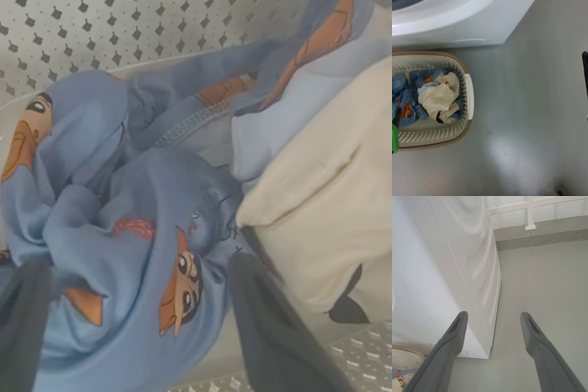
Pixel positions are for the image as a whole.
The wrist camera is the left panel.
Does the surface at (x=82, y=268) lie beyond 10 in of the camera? No.
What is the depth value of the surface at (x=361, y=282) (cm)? 22.7 cm.
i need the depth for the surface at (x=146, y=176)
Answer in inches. 7.8 in.
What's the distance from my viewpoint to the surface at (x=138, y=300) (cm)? 15.8 cm.
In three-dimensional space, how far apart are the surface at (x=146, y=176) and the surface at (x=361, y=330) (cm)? 15.0 cm.
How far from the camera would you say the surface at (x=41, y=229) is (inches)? 6.5 in.
